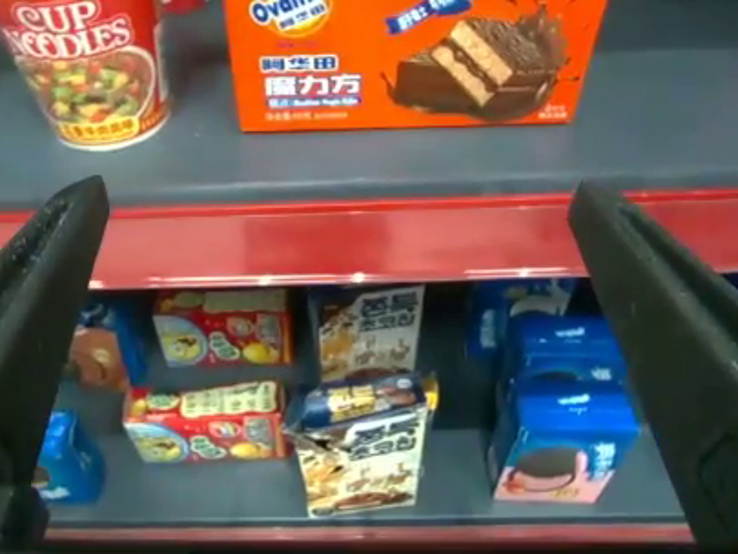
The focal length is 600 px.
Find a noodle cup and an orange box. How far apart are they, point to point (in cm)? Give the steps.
Noodle cup: at (59, 17), depth ≈ 26.3 cm
Orange box: at (418, 10), depth ≈ 27.5 cm
Gap in the image plane ≈ 16.0 cm
Depth gap = 27.5 - 26.3 = 1.2 cm
Straight-line distance = √(gap in the image plane² + depth gap²) = √(16.0² + 1.2²) = 16.0 cm
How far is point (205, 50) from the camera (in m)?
0.40
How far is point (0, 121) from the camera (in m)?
0.34
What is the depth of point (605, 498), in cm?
57.9
